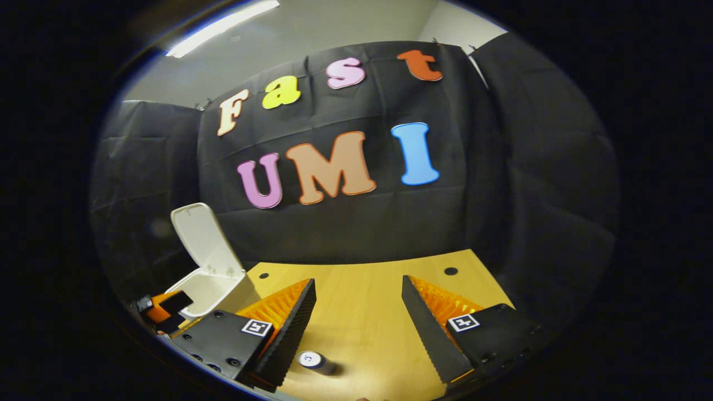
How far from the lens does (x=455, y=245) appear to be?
72.1 centimetres

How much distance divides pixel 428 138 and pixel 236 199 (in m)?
1.03

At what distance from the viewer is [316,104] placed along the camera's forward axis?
69.7cm

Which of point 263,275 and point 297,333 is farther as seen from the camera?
point 263,275

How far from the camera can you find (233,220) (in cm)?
92.5

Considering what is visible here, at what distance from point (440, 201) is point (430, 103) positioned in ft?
1.65

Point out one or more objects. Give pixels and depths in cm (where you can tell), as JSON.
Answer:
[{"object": "bin", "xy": [209, 287]}, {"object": "can", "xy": [310, 360]}, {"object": "table", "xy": [362, 301], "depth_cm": 54.8}]

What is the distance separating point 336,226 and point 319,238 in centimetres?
11.0

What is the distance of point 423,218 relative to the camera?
0.73 metres

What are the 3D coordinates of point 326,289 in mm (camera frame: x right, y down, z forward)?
(-94, 302, 643)

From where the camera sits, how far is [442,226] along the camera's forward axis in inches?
28.22

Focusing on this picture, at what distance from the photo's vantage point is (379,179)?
0.73 m

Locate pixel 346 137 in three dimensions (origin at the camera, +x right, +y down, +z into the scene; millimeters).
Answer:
(-21, -395, 710)

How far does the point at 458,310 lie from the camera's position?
8.3 cm

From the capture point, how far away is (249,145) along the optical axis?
80.0 cm

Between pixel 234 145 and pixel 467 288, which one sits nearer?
pixel 467 288

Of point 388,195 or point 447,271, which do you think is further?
point 388,195

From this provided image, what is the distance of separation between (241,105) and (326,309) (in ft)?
4.20
